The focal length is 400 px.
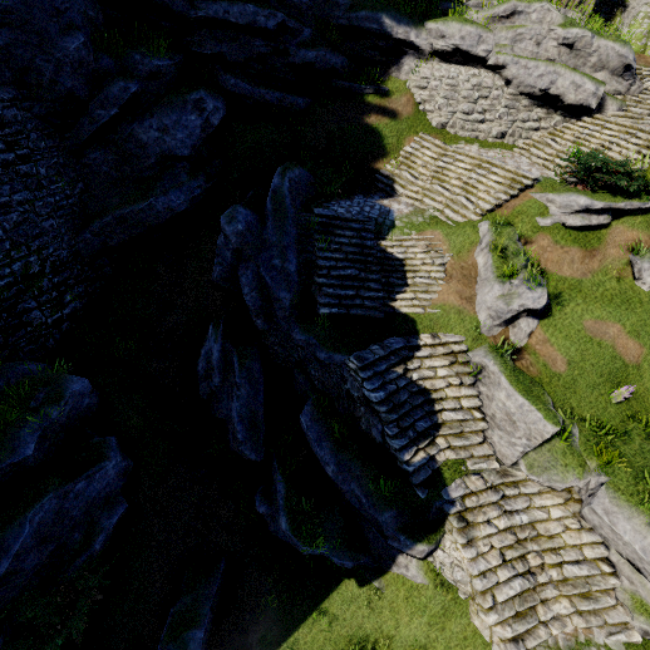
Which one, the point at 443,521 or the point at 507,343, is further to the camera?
the point at 507,343

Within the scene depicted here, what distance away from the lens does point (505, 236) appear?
13.4 m

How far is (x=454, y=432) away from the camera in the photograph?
1170 centimetres

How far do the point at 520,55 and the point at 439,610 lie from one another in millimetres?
19741

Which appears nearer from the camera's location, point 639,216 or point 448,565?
point 448,565

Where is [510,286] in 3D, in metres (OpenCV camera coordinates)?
(5.80, -1.23, 12.56)

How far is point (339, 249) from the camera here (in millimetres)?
13683

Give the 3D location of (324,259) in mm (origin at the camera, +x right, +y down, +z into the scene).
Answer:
(-11, -2239, 13334)

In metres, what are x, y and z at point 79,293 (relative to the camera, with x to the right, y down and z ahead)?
(-8.43, -1.14, 13.71)

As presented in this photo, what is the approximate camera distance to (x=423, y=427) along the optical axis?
11347 millimetres

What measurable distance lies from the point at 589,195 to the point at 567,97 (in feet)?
21.8

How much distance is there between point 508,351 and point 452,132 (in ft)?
36.7

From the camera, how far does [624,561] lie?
10693mm

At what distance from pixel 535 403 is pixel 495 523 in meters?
3.32

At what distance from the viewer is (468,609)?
1027 centimetres

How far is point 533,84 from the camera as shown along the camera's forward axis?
53.7 ft

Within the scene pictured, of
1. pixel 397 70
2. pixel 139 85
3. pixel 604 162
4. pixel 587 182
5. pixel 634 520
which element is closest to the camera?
pixel 634 520

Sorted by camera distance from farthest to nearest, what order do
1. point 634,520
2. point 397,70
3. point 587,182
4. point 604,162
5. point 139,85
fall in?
point 397,70, point 587,182, point 604,162, point 139,85, point 634,520

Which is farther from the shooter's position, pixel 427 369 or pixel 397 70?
pixel 397 70

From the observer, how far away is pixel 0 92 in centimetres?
1000

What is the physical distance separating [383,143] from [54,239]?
43.2 ft

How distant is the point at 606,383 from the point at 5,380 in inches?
666

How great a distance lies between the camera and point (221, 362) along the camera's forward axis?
13.5m
